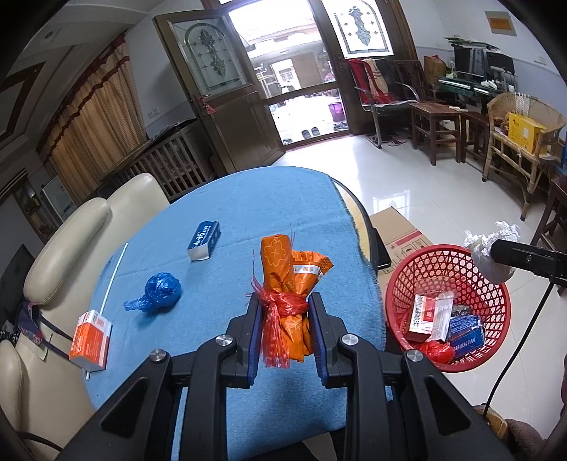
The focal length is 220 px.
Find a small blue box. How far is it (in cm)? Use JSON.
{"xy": [203, 239], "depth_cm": 44.1}
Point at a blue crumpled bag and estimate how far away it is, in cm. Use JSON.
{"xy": [161, 290], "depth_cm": 34.6}
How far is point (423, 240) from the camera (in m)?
0.514
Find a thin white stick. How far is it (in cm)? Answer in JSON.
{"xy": [111, 281], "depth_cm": 54.0}
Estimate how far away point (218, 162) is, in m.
1.903
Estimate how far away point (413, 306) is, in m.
0.360
